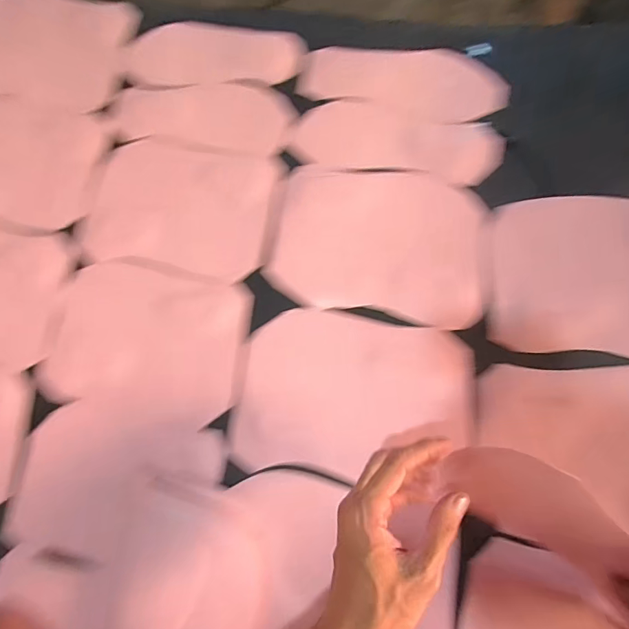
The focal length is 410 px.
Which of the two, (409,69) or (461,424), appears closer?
(461,424)

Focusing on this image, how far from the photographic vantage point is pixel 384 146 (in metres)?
0.53

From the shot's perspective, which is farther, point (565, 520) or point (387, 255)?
point (387, 255)

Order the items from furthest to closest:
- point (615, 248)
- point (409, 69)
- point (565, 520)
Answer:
point (409, 69) > point (615, 248) > point (565, 520)

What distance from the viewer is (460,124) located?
513 mm

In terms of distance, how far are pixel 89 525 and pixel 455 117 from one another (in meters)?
0.66

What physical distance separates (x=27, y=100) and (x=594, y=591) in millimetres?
887

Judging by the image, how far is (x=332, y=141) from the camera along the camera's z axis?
0.54m

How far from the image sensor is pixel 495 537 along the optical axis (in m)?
0.40

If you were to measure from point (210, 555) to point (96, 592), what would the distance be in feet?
0.50

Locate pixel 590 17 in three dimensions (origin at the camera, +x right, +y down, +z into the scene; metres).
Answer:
(0.373, -0.402, 0.555)

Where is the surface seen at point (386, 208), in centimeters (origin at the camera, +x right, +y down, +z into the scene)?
(9.0, -13.2, 51.2)

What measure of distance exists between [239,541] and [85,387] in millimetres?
272

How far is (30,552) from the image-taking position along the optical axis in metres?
0.49

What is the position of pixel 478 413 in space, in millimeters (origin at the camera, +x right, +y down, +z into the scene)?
(175, 106, 436)

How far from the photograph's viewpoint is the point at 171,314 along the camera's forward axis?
522 mm

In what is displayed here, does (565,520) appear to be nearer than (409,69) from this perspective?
Yes

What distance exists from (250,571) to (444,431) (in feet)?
0.83

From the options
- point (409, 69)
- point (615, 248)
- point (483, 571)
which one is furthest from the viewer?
point (409, 69)

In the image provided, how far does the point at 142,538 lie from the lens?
450mm

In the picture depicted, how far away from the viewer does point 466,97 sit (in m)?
0.52

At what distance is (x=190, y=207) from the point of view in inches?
21.43

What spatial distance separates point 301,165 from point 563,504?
0.46 m
